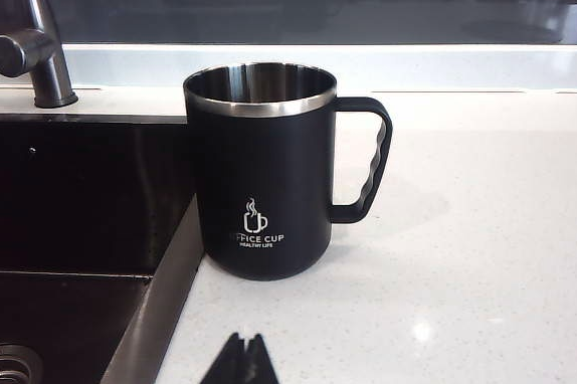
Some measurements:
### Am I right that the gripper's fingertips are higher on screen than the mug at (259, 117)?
nope

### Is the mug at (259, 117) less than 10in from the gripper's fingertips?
yep

